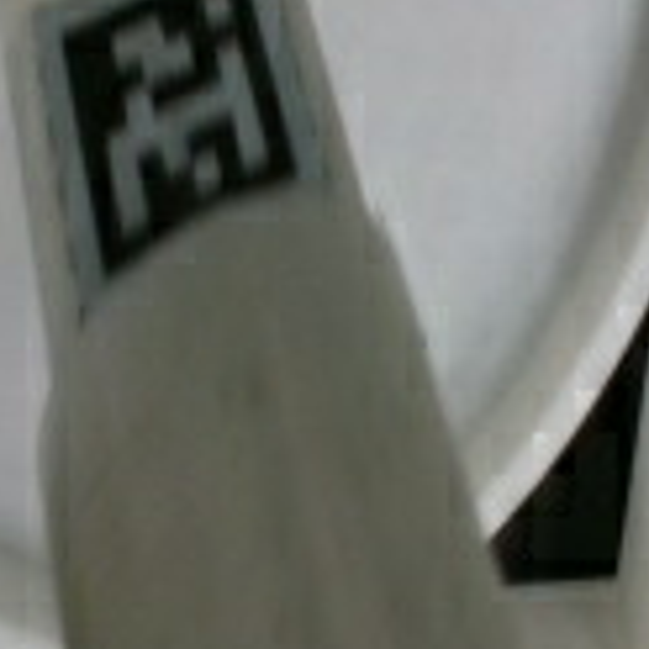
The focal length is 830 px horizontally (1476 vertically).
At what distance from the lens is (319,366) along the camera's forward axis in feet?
0.258

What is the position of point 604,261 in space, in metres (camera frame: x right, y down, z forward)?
(0.055, -0.007, 0.162)

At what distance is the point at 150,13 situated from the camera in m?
0.093

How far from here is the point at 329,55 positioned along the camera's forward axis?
0.500ft

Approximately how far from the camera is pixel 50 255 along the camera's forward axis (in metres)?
0.087

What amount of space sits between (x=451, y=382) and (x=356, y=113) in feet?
0.135

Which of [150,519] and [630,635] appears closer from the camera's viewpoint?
[150,519]

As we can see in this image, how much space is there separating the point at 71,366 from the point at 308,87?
2.9 centimetres

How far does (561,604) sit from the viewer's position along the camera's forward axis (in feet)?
0.642

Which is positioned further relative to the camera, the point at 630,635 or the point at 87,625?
the point at 630,635

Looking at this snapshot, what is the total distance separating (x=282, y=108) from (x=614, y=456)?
127 mm

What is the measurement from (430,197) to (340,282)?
83 mm

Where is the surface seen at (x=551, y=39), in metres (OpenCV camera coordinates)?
(0.042, -0.030, 0.154)

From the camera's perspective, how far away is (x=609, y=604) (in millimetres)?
196

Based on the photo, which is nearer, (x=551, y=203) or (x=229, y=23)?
(x=229, y=23)

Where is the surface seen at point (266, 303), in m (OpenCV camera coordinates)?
(-0.006, -0.001, 0.081)

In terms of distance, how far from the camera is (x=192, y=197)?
3.40 inches

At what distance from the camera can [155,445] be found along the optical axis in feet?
0.250

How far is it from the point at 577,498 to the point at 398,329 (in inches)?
4.89

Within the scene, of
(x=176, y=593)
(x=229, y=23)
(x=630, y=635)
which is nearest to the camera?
(x=176, y=593)

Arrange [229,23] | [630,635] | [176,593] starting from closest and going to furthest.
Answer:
[176,593], [229,23], [630,635]

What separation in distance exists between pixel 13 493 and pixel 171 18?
0.104 meters

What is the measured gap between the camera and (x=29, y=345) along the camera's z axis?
16.8 centimetres
